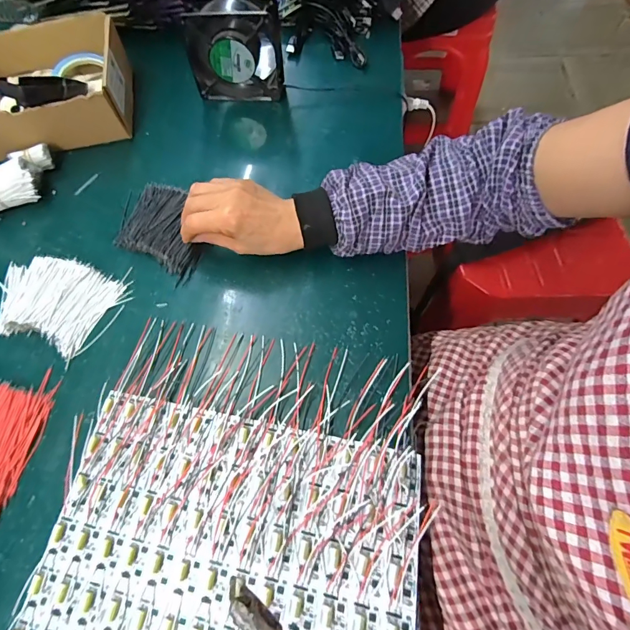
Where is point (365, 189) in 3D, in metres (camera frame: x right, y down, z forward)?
(0.044, -0.121, 0.364)

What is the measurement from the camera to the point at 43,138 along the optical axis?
18.38 inches

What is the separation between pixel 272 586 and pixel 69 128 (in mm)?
559

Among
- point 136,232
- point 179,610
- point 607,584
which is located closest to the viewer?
point 607,584

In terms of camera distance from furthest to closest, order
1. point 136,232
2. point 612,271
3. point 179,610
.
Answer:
point 612,271 > point 136,232 > point 179,610

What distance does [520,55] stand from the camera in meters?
1.638

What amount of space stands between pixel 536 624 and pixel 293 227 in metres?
0.368

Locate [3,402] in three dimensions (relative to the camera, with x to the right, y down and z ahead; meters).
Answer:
(-0.302, 0.082, 0.352)

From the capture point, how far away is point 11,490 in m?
0.333

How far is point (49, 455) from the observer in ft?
1.153

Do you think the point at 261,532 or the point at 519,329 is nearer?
the point at 261,532

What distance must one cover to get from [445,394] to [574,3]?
8.062 ft

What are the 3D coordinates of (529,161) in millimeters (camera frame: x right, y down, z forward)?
(177, -132, 339)

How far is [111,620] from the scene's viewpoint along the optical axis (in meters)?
0.300

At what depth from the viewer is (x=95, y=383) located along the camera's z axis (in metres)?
0.373

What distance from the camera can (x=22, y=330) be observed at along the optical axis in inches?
15.43

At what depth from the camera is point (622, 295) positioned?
250 mm

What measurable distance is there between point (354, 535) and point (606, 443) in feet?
0.626

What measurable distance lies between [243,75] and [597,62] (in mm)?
1802

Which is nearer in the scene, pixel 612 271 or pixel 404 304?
pixel 404 304

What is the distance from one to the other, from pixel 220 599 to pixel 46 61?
727 millimetres

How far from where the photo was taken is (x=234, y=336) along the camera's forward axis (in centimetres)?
39.4

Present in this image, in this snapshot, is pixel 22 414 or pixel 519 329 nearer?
pixel 22 414
